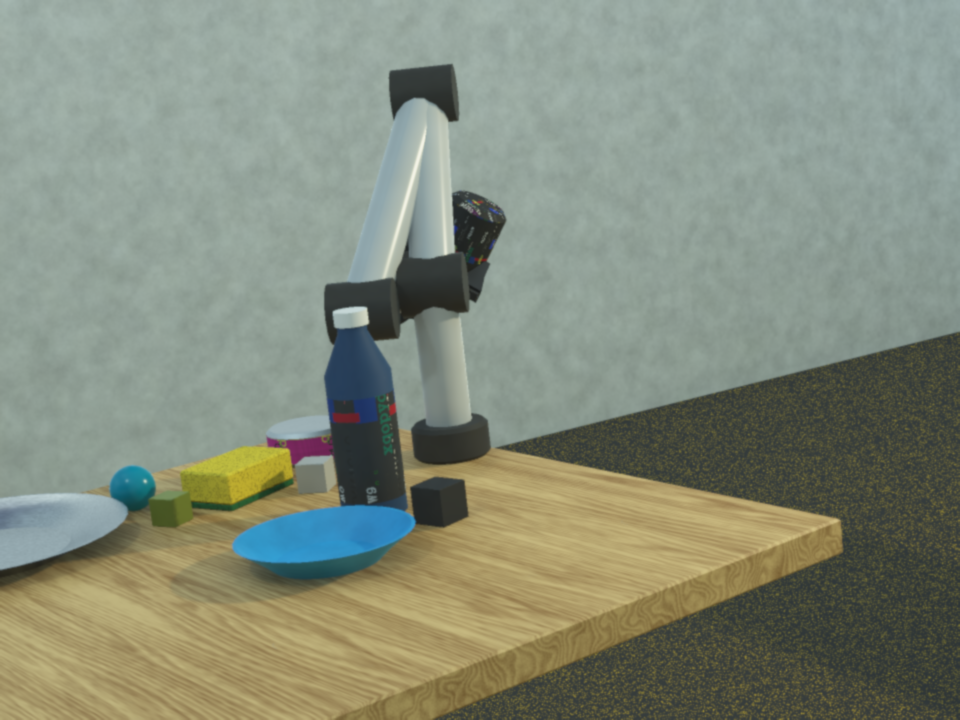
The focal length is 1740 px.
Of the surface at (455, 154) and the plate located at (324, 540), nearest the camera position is the plate located at (324, 540).
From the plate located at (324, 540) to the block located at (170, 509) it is 18 cm.
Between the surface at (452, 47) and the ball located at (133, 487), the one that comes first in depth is the ball located at (133, 487).
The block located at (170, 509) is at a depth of 158 cm.
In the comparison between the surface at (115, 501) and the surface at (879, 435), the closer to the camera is the surface at (115, 501).
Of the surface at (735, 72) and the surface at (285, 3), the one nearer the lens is the surface at (285, 3).
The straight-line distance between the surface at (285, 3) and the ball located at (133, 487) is 295 cm.
